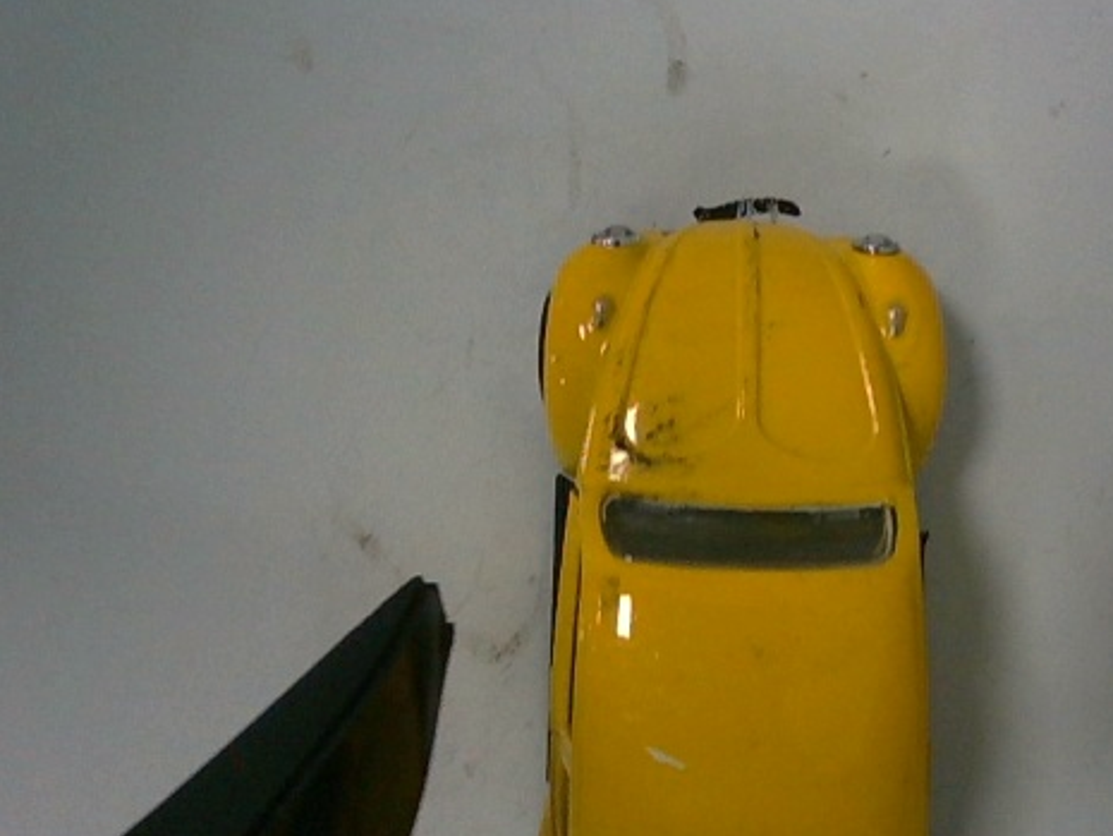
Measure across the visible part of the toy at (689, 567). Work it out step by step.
Real span ≈ 3.8 cm
Endpoints: (556, 566), (919, 571)
Apparent span = √((919 − 556)² + (571 − 566)²) = 363 px
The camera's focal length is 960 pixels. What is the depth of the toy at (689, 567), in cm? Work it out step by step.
Depth = focal length × real span ÷ apparent span = 960 × 3.8 ÷ 363 = 10.0 cm
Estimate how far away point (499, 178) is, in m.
0.14
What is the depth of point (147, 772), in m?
0.12
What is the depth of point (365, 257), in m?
0.14
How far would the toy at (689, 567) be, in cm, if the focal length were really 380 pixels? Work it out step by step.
Depth = focal length × real span ÷ apparent span = 380 × 3.8 ÷ 363 = 4.0 cm
